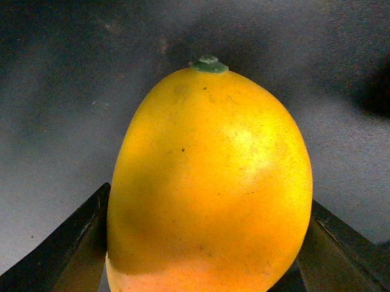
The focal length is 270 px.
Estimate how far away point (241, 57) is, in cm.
10.2
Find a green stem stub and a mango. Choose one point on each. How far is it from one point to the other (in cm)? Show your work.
Green stem stub: pixel (208, 65), depth ≈ 7.8 cm
Mango: pixel (210, 184), depth ≈ 6.6 cm
Gap across the image ≈ 3.2 cm
Depth gap = 7.8 − 6.6 = 1.2 cm
Distance = √(gap across the image² + depth gap²) = √(3.2² + 1.2²) = 3.4 cm
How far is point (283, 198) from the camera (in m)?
0.069
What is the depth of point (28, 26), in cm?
11.2
